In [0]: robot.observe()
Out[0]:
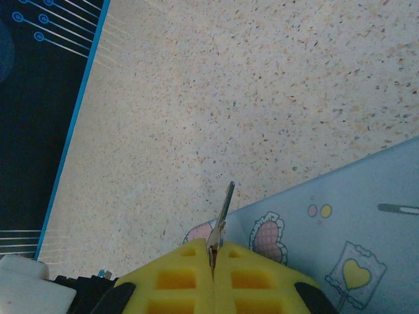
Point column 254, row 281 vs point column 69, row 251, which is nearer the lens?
point column 254, row 281
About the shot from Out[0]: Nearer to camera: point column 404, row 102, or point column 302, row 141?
point column 404, row 102
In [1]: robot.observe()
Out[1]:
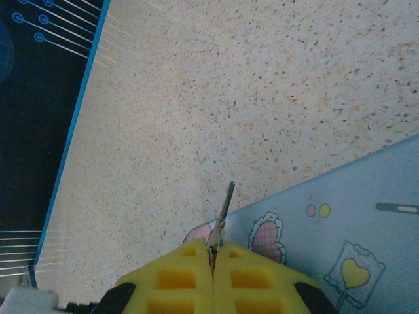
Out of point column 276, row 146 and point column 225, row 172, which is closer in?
point column 276, row 146
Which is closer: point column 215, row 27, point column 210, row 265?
point column 210, row 265
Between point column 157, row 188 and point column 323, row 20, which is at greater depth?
point column 157, row 188
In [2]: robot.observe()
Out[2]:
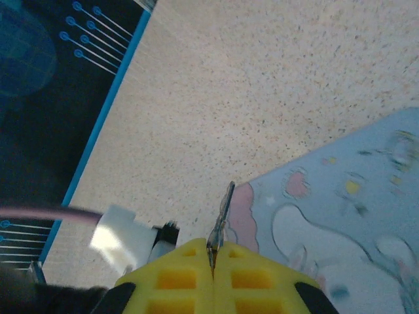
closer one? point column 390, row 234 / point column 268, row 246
point column 390, row 234
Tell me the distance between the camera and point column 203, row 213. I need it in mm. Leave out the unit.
310
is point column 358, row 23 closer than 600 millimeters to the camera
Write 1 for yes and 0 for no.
1
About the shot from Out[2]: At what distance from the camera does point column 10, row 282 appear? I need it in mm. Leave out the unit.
133
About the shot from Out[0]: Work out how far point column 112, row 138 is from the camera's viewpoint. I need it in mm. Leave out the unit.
385
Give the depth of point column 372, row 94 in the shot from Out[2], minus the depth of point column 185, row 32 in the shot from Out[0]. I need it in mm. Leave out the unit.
-70
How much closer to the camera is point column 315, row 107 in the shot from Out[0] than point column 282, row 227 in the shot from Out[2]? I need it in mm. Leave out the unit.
71
